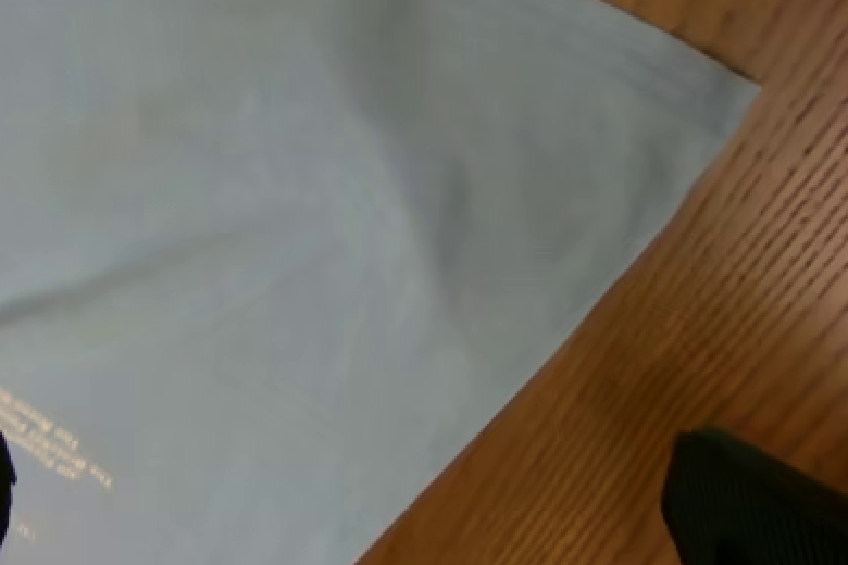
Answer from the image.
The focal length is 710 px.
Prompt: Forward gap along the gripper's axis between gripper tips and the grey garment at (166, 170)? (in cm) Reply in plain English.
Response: 15.0 cm from the fingertips.

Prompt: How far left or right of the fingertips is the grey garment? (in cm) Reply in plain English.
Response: About 5.9 cm left, I think.

